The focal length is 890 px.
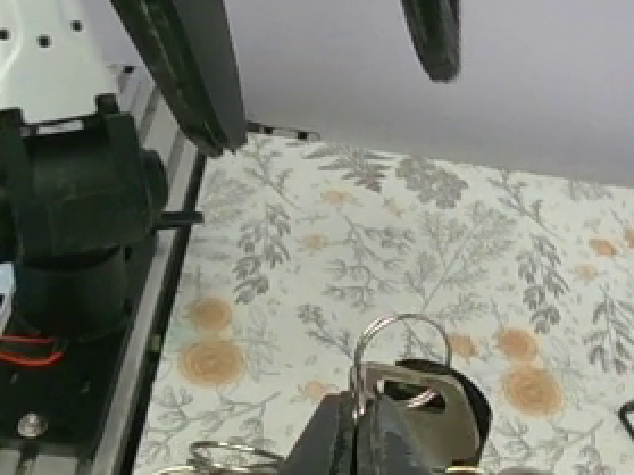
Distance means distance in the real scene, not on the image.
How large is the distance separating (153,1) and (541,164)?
0.705 m

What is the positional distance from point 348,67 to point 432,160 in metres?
0.111

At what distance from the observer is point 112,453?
0.482 m

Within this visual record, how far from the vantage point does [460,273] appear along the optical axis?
2.076 ft

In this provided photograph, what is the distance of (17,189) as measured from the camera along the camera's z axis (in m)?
0.434

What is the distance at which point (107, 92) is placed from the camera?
17.97 inches

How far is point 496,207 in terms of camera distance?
69.8cm

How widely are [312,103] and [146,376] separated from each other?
0.337 metres

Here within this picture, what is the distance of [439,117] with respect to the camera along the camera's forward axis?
2.606 feet

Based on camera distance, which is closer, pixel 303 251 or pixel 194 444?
pixel 194 444

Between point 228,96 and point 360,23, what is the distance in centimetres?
59.7

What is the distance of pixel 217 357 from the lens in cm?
54.3

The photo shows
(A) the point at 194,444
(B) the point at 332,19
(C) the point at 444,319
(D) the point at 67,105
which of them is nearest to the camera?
(D) the point at 67,105

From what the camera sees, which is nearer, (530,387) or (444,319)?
(530,387)

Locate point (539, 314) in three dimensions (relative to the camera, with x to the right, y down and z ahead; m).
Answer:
(0.155, 0.054, 0.609)

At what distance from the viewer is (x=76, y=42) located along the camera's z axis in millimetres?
446

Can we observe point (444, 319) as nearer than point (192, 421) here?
No

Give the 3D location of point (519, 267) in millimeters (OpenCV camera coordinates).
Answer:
(148, 22, 646)

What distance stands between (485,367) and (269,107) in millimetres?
341

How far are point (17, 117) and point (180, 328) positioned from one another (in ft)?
0.584

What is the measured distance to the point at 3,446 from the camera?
47.5 centimetres

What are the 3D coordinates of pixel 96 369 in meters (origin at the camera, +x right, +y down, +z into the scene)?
(-0.126, 0.076, 0.514)

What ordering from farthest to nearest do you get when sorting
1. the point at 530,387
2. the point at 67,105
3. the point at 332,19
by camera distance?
the point at 332,19, the point at 530,387, the point at 67,105
